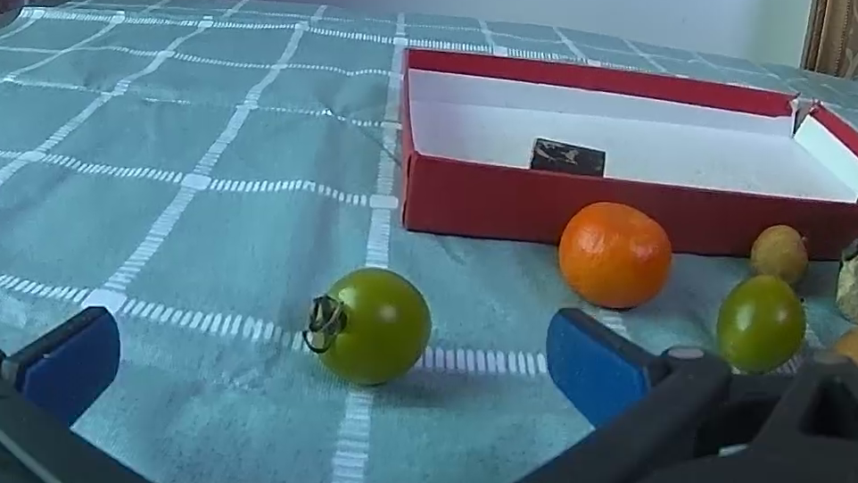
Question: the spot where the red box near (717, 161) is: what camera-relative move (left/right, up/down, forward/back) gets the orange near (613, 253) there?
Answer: right 143 millimetres, up 31 millimetres, forward 152 millimetres

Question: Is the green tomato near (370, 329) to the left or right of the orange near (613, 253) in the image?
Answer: left

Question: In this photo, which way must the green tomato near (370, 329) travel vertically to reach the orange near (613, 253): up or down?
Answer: up

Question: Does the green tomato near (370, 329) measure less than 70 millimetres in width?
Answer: yes

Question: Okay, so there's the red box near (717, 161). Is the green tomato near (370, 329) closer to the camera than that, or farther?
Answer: closer

